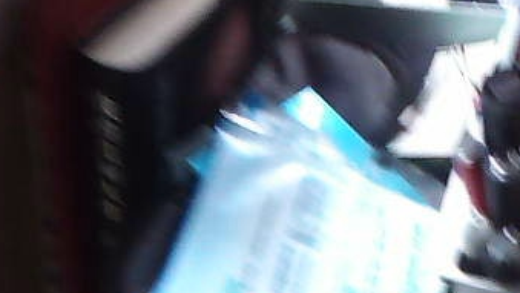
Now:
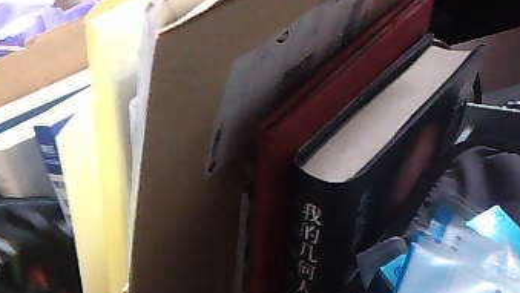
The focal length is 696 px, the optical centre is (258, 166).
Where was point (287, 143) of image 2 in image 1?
[70, 28]
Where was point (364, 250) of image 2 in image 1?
[171, 145]
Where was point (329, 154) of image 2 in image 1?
[121, 40]
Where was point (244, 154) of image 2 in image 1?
[19, 43]
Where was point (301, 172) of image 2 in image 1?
[89, 61]
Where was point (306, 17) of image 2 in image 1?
out of view
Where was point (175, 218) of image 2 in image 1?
out of view
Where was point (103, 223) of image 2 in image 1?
out of view
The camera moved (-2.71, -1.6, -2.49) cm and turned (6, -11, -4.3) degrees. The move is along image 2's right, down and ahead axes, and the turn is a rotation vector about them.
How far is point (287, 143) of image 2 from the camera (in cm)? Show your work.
Same point in image 1: (70, 28)
Lens distortion: small
Corrected for the turn = (70, 28) rotated by (-6, 11, 4.3) degrees = (217, 98)
Parallax in x = 217 - 287 = -70 px
Pixels from centre = 217 - 258 = -41 px
Depth = (focal length * move right - pixels from centre * move ahead) / parallax = (696 * (-2.71) - (-41) * (-2.49)) / (-70) = (-1886.16 - 102.09) / (-70) = -1988.25 / (-70) = 28.4 cm
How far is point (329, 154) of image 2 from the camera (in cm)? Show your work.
Same point in image 1: (121, 40)
Lens distortion: small
Corrected for the turn = (121, 40) rotated by (-6, 11, 4.3) degrees = (264, 111)
Parallax in x = 264 - 329 = -65 px
Pixels from centre = 264 - 258 = 6 px
Depth = (focal length * move right - pixels from centre * move ahead) / parallax = (696 * (-2.71) - 6 * (-2.49)) / (-65) = (-1886.16 - (-14.94)) / (-65) = -1871.22 / (-65) = 28.8 cm
